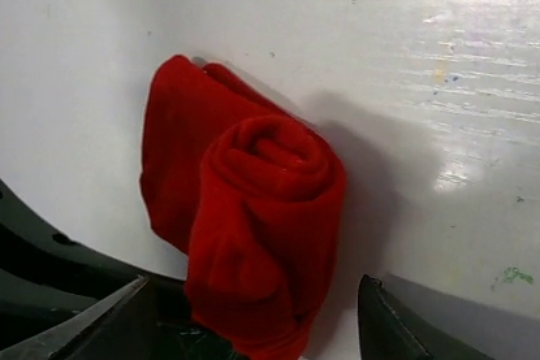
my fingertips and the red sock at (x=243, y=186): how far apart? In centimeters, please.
3.3 centimeters

